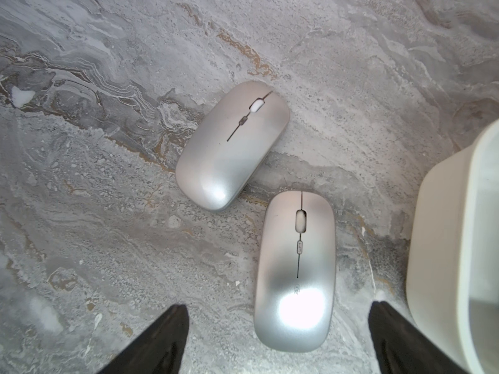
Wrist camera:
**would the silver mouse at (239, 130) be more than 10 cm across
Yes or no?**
No.

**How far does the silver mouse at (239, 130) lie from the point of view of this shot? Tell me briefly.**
The distance from the camera to the silver mouse at (239, 130) is 16.0 cm.

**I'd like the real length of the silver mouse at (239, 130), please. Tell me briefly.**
At its longest, the silver mouse at (239, 130) measures roughly 10.8 cm.

